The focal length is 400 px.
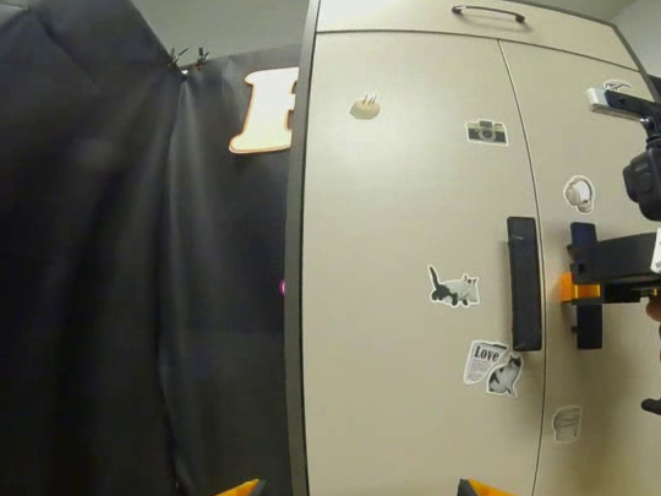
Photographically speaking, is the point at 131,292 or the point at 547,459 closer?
the point at 547,459

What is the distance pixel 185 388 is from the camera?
82.7cm

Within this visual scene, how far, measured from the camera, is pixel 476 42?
17.90 inches

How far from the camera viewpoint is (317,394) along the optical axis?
0.364 m

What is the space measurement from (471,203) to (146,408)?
0.819 m

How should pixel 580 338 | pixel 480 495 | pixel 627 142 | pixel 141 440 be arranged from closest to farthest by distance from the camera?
pixel 480 495
pixel 580 338
pixel 627 142
pixel 141 440

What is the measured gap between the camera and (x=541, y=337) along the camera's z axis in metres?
0.320

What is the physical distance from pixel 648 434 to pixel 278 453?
76.4cm

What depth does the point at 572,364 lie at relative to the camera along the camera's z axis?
34.2 centimetres

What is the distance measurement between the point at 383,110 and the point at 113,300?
0.655 m

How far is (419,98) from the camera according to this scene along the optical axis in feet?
1.420

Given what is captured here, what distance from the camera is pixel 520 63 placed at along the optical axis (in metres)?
0.439

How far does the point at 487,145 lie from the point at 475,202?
0.280ft

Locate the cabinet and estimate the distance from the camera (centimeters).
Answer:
(391,358), 36.5 centimeters

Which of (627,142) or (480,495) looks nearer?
(480,495)

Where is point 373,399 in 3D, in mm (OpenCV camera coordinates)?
(42, 169, 357)

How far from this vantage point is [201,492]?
0.774 metres

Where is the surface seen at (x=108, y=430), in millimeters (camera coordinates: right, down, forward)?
(-462, 385, 616)
